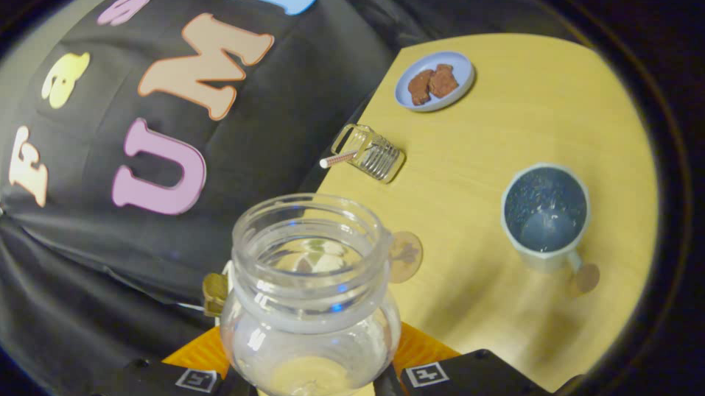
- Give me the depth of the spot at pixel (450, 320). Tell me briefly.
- The camera sees the spot at pixel (450, 320) at a depth of 22.5 cm.
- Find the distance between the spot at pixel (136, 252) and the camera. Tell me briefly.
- The distance between the lens and the spot at pixel (136, 252) is 52.7 cm.
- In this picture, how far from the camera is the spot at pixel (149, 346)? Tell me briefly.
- The spot at pixel (149, 346) has a depth from the camera of 39.2 cm.
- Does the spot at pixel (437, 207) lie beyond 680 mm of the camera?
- No
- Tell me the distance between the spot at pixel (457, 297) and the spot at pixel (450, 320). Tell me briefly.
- distance from the spot at pixel (457, 297) to the spot at pixel (450, 320) is roughly 3.2 cm
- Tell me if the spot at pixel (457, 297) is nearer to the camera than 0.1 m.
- No
